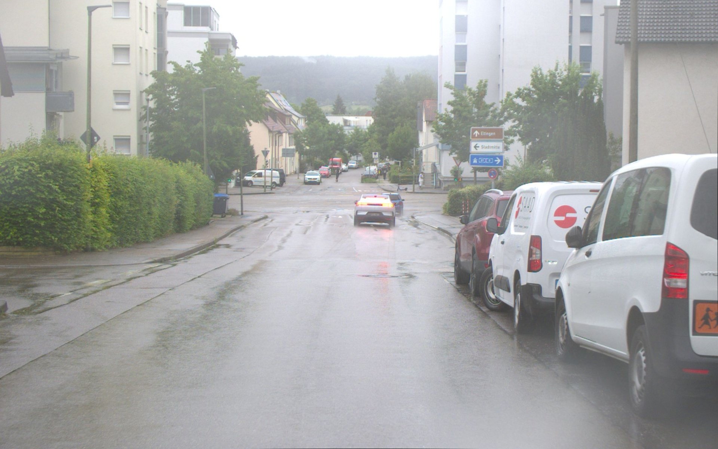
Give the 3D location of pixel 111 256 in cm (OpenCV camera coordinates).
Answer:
(-578, 85, 3021)

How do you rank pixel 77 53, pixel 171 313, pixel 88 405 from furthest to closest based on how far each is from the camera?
pixel 77 53
pixel 171 313
pixel 88 405

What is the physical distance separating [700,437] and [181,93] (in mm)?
71686

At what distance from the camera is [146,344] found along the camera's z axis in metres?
13.5

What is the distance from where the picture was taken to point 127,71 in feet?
253

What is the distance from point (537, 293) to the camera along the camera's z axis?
1440cm

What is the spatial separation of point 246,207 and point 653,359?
70.5 m

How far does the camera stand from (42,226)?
29328 mm

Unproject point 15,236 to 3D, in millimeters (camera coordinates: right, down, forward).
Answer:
(-7743, 364, 29060)

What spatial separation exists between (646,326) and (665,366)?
0.90m

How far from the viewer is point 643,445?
852 cm

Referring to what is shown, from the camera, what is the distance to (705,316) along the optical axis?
27.9ft

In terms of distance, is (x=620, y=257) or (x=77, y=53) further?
(x=77, y=53)

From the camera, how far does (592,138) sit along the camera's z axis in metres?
49.8

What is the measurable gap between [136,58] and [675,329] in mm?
71344

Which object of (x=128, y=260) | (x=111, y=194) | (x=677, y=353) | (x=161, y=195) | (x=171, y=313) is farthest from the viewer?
(x=161, y=195)

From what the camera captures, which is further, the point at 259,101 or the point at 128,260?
the point at 259,101

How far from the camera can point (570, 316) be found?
1260cm

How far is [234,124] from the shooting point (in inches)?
2972

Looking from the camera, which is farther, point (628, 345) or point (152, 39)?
point (152, 39)

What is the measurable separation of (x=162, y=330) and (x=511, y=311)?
407 centimetres

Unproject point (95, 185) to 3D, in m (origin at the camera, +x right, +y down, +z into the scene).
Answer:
(-6.39, -0.84, 31.39)

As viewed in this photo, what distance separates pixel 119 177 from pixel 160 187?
4416 millimetres
